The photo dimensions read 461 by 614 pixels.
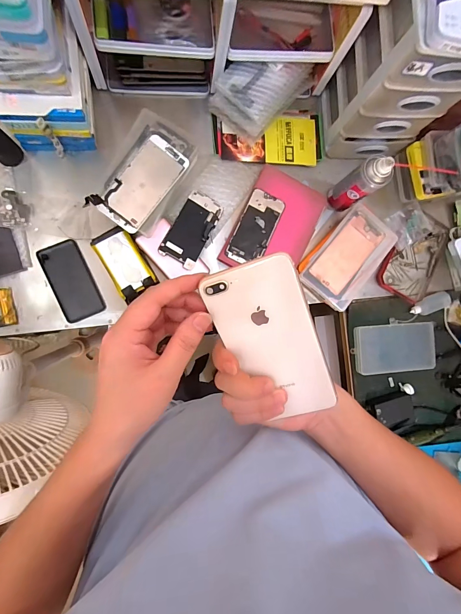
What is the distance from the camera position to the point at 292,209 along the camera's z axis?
0.577m

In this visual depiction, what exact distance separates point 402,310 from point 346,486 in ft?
1.587

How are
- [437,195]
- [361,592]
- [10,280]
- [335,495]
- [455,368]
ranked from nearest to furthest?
[361,592]
[335,495]
[10,280]
[437,195]
[455,368]

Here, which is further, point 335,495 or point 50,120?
point 50,120

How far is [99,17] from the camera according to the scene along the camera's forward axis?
17.60 inches

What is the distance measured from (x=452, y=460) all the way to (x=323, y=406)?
2.034 ft

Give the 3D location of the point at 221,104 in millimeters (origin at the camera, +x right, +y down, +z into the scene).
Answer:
(-15, -345, 523)

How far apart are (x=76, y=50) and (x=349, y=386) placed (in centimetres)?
75.0

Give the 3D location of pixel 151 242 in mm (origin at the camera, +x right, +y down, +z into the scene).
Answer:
(-136, -109, 524)

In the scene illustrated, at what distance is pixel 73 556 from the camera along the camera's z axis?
0.260m

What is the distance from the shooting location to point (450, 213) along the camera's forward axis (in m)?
0.652

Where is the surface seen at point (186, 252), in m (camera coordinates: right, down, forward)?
(-0.077, -0.095, 0.533)

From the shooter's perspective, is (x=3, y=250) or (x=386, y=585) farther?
(x=3, y=250)

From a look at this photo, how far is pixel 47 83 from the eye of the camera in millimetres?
407

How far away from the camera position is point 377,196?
0.641 m

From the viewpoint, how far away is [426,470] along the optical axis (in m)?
0.314

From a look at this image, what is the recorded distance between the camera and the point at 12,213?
1.653ft

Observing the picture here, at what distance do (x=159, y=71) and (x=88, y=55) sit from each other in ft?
0.407

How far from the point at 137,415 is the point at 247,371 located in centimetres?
9.8

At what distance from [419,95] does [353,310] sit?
367 millimetres

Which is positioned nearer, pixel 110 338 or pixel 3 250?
pixel 110 338

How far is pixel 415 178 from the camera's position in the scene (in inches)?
22.78

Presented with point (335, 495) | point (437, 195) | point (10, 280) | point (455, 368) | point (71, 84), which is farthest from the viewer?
point (455, 368)
